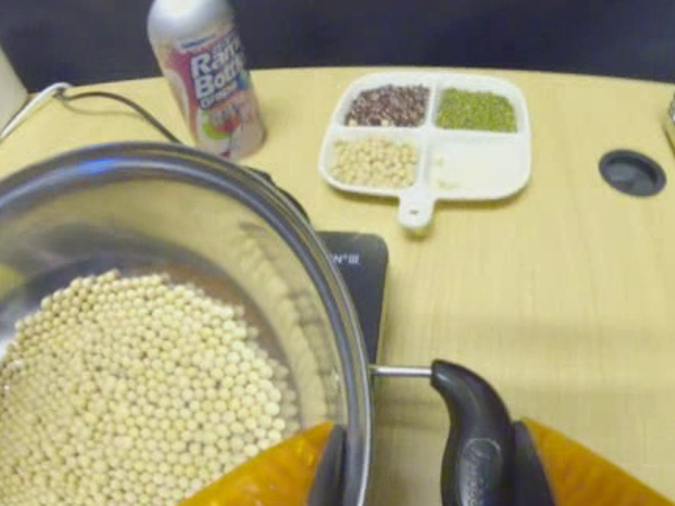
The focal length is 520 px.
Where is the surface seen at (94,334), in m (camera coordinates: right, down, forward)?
(-0.128, 0.048, 0.240)

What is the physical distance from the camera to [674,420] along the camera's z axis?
0.213 meters

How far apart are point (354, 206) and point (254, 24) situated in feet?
1.194

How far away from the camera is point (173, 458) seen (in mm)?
197

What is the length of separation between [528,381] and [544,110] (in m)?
0.263

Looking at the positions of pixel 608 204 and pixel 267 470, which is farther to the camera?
pixel 608 204

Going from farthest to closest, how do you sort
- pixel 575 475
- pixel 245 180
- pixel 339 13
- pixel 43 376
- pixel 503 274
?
pixel 339 13
pixel 503 274
pixel 43 376
pixel 245 180
pixel 575 475

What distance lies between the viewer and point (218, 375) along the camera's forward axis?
21.8 cm

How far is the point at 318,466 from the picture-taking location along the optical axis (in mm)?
119

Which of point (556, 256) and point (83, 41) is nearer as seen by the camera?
point (556, 256)

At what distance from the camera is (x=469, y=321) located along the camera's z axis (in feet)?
0.908

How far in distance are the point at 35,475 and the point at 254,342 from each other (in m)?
0.149

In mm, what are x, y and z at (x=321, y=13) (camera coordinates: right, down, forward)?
(-28, -311, 524)

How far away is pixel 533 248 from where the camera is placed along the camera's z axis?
0.301 m

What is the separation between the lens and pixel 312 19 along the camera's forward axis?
0.534 metres

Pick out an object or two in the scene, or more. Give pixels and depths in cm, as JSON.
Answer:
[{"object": "wooden bench", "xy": [666, 320], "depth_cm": 25.2}, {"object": "metal bottle", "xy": [204, 55], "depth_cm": 32.1}]

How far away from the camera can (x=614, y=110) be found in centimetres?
37.2

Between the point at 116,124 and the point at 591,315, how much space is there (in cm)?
48.5
